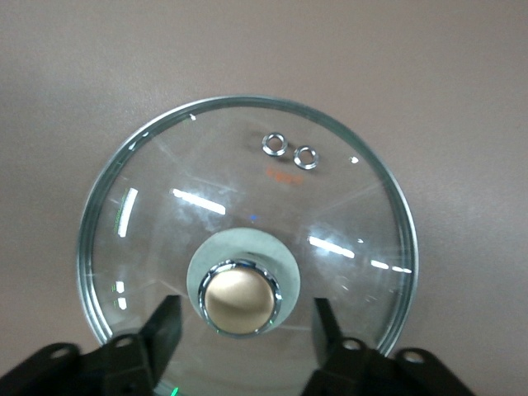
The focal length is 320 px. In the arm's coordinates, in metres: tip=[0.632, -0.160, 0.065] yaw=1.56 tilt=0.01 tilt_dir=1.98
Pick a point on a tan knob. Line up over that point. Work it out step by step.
Tan knob: at (241, 299)
Spot straight below the gripper: (246, 319)
Gap right in the picture ≈ -0.002 m
Gap up in the picture ≈ 0.011 m
Picture right, in the arm's axes = (cos(yaw), sin(yaw)) = (cos(1.56), sin(1.56)) = (0.011, 1.000)
Picture up, in the arm's axes = (-sin(yaw), cos(yaw)) = (-1.000, 0.011)
Move = gap right × picture right + gap up × picture up = -0.002 × (0.011, 1.000) + 0.011 × (-1.000, 0.011) = (-0.011, -0.002) m
Goal = tip + move = (0.632, -0.160) + (-0.011, -0.002) = (0.621, -0.162) m
Length of the move = √((-0.011)² + (-0.002)²) = 0.011 m
Lined up already (within 0.02 m)? 0.011 < 0.02, so yes
